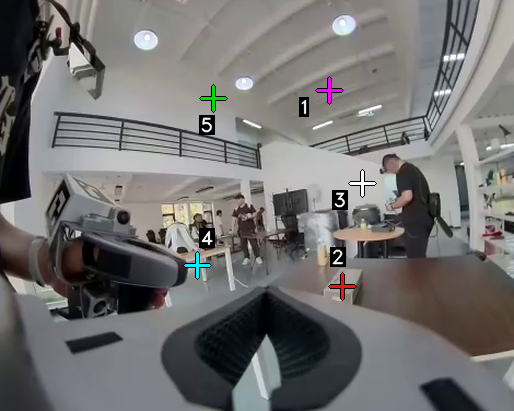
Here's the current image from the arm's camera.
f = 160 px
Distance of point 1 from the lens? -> Approx. 5.66 meters
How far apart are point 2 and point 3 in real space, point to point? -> Approx. 3.87 meters
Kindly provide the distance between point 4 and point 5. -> Approx. 5.20 meters
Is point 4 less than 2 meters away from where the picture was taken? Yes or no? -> No
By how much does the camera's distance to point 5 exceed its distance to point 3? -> Approx. 1.33 meters
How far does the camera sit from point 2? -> Approx. 0.60 meters
